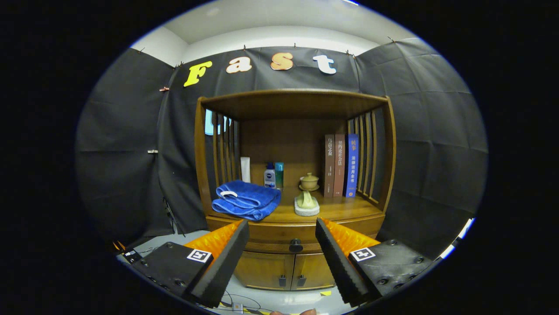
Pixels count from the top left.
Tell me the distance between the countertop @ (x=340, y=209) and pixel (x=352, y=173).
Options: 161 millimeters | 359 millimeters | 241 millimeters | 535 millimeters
161 millimeters
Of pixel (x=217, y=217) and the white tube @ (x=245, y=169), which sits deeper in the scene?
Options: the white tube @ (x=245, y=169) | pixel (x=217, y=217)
the white tube @ (x=245, y=169)
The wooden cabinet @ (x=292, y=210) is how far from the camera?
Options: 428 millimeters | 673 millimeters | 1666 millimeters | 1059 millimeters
428 millimeters
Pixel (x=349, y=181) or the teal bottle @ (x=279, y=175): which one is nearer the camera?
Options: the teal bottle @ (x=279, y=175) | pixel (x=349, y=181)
pixel (x=349, y=181)
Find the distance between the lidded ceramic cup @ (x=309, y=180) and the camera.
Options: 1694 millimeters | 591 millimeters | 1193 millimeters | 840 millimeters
591 millimeters
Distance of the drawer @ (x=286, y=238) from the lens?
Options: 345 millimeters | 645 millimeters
345 millimeters
